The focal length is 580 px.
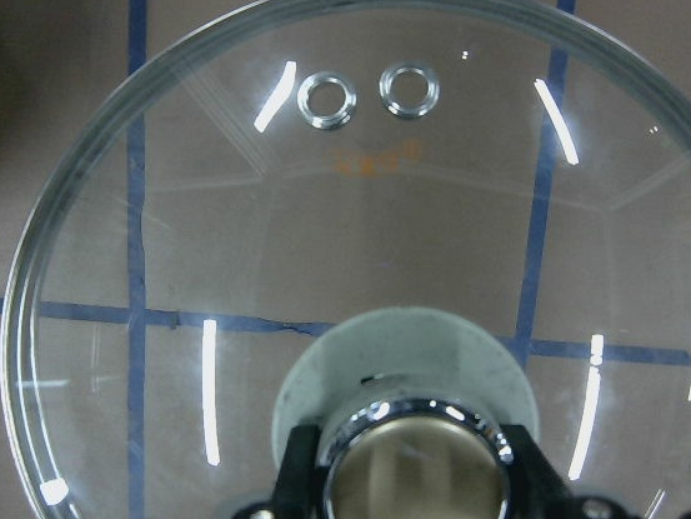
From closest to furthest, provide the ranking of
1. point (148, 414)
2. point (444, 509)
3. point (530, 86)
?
point (444, 509) → point (530, 86) → point (148, 414)

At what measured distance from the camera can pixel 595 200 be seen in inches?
13.22

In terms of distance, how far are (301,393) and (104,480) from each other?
257 mm

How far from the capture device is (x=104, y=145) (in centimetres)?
19.3

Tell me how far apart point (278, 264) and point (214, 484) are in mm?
145

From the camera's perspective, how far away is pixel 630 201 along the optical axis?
13.00 inches

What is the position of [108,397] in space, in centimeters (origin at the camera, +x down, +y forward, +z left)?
(8.2, 35.6, 14.2)

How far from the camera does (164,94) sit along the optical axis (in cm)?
19.4

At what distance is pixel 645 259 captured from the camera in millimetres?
336

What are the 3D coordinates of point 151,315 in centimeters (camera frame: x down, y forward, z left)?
(3.4, 35.3, 11.6)

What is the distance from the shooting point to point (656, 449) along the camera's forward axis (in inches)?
13.59

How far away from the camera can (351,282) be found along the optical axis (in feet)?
1.17

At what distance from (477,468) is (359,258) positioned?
0.751 ft

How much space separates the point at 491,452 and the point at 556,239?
0.24 metres

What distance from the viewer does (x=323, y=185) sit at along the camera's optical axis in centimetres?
34.0

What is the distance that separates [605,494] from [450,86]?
26.1 centimetres

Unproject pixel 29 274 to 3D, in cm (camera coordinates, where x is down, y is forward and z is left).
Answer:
(0.5, 19.6, 10.5)

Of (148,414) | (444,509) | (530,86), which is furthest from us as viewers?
(148,414)

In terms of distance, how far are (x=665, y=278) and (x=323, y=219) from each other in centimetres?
20.4

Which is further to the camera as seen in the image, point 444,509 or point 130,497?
point 130,497

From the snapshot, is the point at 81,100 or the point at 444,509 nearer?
the point at 444,509

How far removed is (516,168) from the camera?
338mm

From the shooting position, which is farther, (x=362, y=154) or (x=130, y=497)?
(x=130, y=497)
